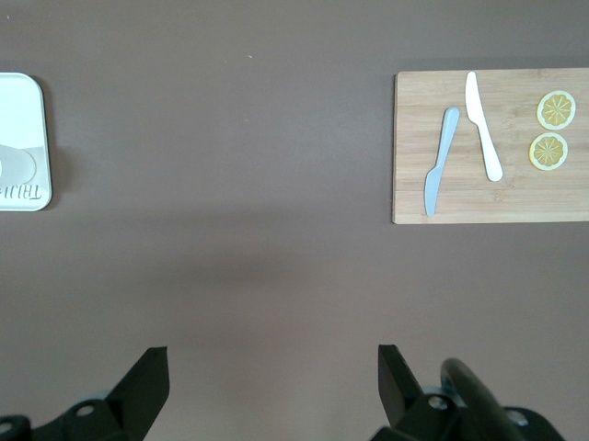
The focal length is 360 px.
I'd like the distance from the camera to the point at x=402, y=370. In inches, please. 4.8 inches
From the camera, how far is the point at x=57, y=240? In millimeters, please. 607 millimeters
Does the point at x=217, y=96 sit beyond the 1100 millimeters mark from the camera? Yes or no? No
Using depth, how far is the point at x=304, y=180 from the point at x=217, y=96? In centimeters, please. 19.5 centimeters
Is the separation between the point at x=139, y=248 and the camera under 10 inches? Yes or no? No
